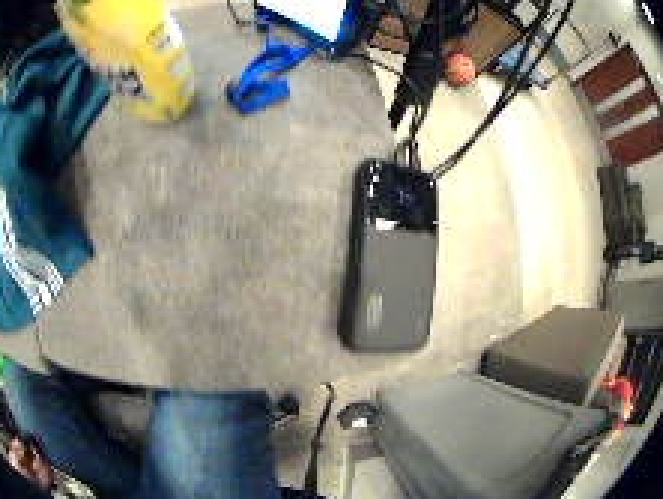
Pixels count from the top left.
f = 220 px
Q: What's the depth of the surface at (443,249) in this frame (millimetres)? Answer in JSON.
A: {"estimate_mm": 864}
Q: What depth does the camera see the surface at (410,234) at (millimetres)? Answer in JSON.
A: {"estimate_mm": 167}
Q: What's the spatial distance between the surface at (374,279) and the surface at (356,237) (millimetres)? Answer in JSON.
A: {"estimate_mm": 33}
